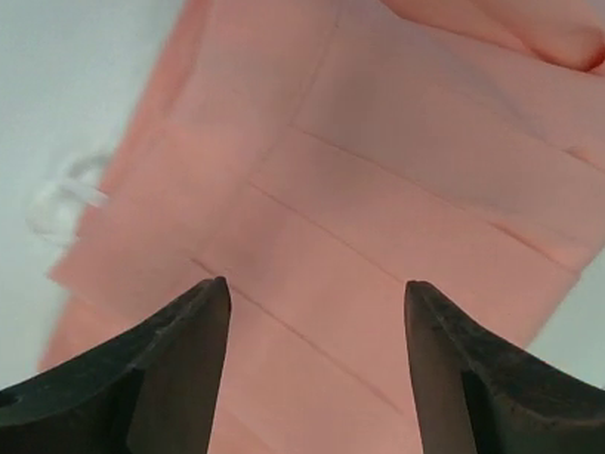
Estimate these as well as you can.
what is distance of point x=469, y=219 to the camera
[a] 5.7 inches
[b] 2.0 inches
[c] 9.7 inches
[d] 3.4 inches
[c]
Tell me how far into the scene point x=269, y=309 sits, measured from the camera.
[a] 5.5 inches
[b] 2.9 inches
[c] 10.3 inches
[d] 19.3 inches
[c]
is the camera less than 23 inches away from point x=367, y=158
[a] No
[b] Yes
[b]
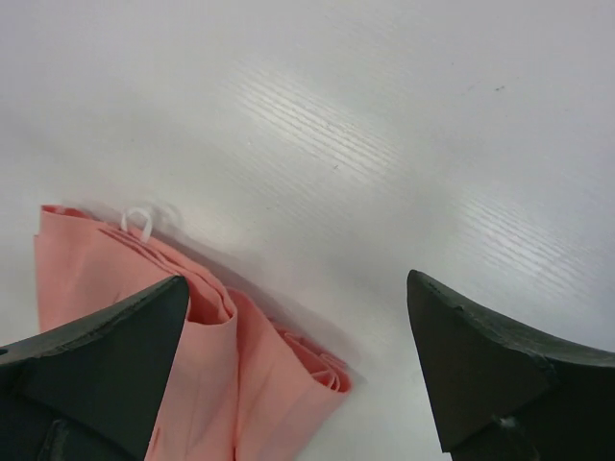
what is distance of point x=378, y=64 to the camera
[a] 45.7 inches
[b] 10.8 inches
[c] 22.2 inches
[b]
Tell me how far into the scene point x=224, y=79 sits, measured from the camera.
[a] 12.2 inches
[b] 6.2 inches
[a]
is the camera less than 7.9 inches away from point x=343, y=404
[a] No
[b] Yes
[a]
